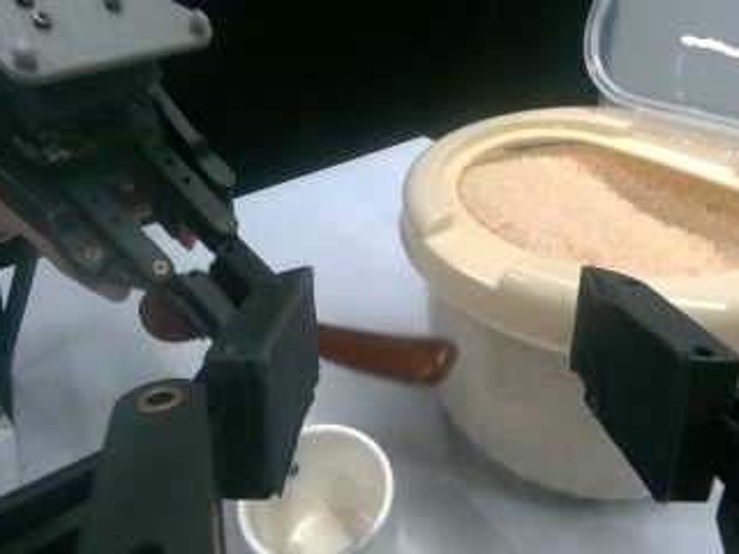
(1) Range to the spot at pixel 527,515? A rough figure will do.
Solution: 25cm.
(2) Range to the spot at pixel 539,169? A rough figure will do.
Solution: 27cm.
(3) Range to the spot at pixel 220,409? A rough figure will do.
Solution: 7cm.
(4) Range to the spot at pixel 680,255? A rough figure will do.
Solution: 22cm.
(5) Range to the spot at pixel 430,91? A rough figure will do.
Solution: 142cm.
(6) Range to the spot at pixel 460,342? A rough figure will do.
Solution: 23cm.
